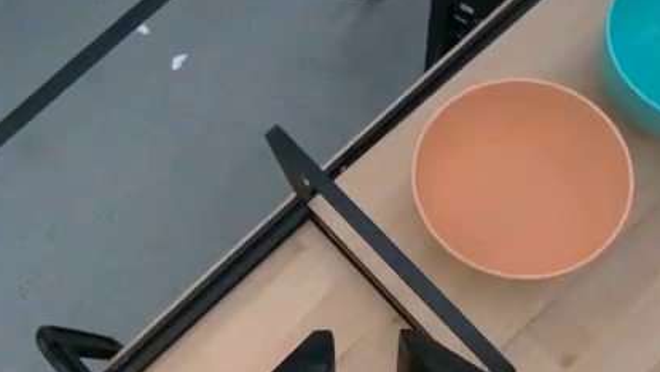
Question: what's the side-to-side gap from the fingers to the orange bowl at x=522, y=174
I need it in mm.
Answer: Just about 143 millimetres right.

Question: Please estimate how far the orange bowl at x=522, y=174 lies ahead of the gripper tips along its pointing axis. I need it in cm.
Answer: Around 30.9 centimetres forward.

